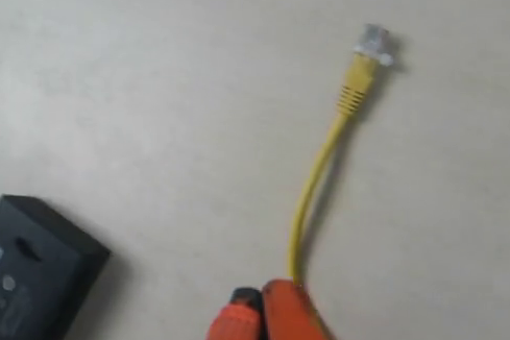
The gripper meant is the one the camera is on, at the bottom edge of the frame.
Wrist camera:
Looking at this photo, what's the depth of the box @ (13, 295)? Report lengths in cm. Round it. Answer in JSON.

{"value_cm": 24}

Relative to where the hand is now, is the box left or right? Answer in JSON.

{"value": "left"}

